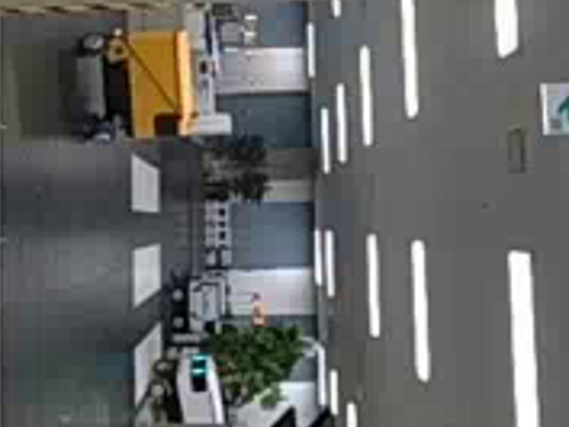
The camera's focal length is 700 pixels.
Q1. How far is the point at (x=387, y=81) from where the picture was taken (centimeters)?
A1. Approximately 784.0 cm.

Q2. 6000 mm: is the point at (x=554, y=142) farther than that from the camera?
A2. No.

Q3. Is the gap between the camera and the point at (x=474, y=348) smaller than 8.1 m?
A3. Yes.

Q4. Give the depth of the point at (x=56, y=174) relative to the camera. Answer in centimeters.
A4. Approximately 415.4 cm.

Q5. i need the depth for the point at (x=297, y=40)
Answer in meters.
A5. The camera is 13.510 m from the point at (x=297, y=40).

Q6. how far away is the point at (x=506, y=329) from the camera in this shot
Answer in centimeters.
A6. I'd estimate 454.1 cm.

